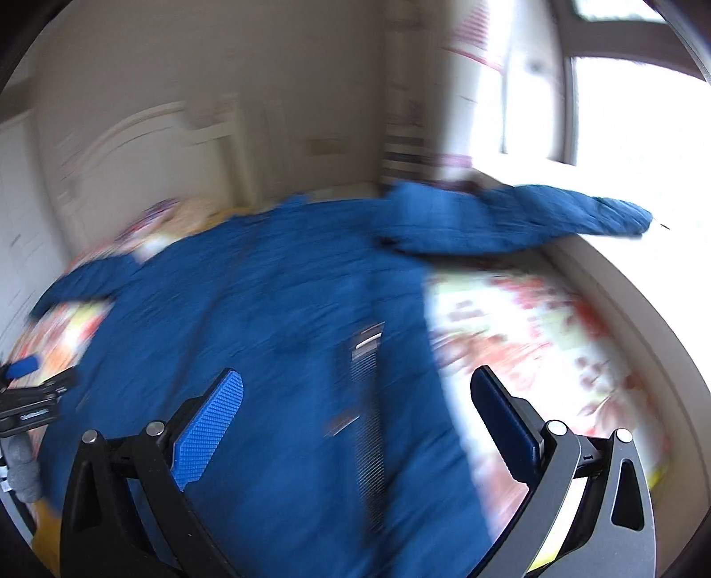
(1) For the spot at pixel (x=310, y=496) and the bed at (x=533, y=338), whose distance to the camera is larger?
A) the spot at pixel (x=310, y=496)
B) the bed at (x=533, y=338)
Solution: B) the bed at (x=533, y=338)
(2) Figure out whether the spot at pixel (x=389, y=135) or the spot at pixel (x=218, y=329) is nearer the camera.
A) the spot at pixel (x=218, y=329)
B) the spot at pixel (x=389, y=135)
Solution: A) the spot at pixel (x=218, y=329)
(3) Say the depth of the spot at pixel (x=220, y=255).
A) 71.2 cm
B) 38.2 cm
Solution: B) 38.2 cm
(4) How far away from the viewer does the spot at pixel (x=364, y=132) sit?
A) 58.2 cm
B) 103.0 cm
Solution: B) 103.0 cm
